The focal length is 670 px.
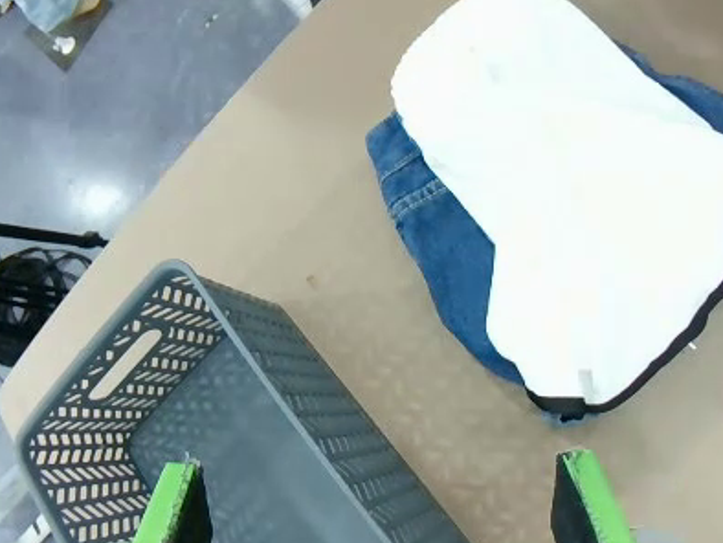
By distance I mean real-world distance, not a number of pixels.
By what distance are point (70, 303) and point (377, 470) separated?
37.8 centimetres

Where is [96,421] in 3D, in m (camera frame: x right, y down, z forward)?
(-0.220, 0.125, 0.514)

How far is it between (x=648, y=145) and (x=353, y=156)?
239mm

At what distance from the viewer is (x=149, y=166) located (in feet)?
5.800

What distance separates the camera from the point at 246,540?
50.8cm

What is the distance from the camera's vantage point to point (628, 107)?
0.390 m

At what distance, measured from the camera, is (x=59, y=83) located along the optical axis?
2.012 metres

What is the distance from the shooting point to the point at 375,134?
496 millimetres

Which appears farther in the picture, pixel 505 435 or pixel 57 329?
pixel 57 329

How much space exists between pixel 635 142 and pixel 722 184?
60 mm

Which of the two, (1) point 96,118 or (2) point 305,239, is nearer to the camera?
(2) point 305,239

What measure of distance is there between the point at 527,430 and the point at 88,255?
1.621 metres

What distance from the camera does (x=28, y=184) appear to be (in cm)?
198.7

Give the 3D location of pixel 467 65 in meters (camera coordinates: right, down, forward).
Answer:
(0.071, -0.138, 0.426)

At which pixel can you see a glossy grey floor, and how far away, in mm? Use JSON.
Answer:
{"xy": [147, 59], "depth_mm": 1854}

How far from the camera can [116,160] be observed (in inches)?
72.06

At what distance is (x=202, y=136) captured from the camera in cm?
59.4

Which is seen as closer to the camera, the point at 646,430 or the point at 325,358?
the point at 646,430
